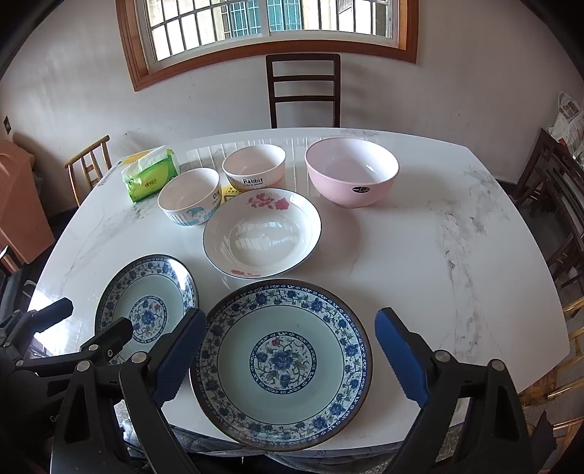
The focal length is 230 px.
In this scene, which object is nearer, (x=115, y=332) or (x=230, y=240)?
(x=115, y=332)

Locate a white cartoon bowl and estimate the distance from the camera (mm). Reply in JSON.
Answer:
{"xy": [189, 197], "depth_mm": 389}

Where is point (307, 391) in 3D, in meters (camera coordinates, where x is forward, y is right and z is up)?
(0.203, 0.017, -0.153)

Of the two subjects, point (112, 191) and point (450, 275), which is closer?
point (450, 275)

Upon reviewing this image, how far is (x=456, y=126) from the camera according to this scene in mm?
992

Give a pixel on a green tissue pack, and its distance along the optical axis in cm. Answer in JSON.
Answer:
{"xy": [152, 176], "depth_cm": 41.7}

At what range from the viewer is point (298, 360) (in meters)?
0.226

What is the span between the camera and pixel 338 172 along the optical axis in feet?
1.265

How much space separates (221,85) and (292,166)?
34.38 inches

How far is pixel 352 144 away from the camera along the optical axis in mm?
370

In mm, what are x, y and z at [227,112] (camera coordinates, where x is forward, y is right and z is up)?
(1022, -345, 735)

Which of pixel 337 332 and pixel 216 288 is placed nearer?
pixel 337 332

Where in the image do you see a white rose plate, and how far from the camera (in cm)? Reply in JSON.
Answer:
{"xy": [260, 233], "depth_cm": 34.9}

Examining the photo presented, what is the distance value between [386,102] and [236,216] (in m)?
1.143

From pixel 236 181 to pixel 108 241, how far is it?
1.063 ft

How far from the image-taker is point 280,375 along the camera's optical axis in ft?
0.712

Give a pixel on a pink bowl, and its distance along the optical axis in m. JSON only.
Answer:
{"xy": [352, 172], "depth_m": 0.384}

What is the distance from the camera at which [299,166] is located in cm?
46.3

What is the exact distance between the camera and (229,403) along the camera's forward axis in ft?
0.634

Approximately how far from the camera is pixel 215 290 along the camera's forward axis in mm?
291

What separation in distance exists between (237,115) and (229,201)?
95.7 centimetres
